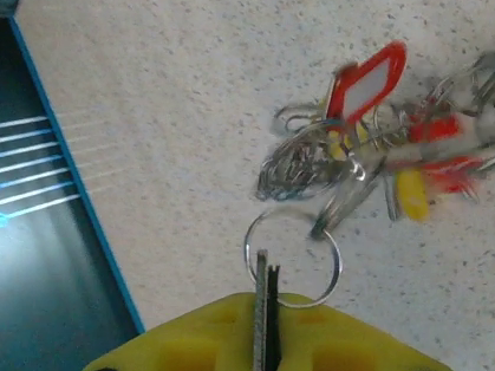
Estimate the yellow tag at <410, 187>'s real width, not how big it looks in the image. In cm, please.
1.6
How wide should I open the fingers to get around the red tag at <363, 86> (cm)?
2.3
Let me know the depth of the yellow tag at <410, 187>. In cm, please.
24.7
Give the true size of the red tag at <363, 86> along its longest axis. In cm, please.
6.0
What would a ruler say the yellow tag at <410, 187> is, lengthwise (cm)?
2.8
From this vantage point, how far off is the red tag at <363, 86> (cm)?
25.3
